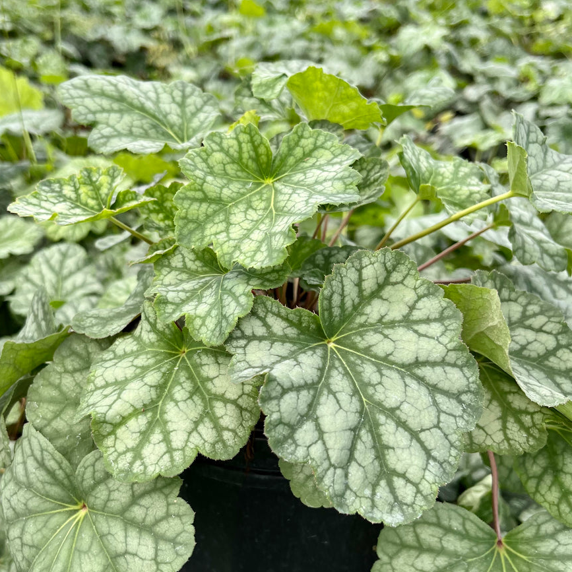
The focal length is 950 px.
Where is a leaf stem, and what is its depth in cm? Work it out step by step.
Location: (452, 219)
Opposite edges: (380, 245), (512, 192)
Apparent span = sqrt((512 - 380)^2 + (245 - 192)^2) = 142 px
Real span ≈ 9.9 cm
Distance = focal length * real span / apparent span = 950 * 9.9 / 142 = 66.2 cm
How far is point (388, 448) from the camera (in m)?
0.583
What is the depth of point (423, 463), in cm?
57.7
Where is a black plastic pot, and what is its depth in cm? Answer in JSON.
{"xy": [269, 556], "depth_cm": 71.6}
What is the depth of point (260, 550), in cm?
71.3
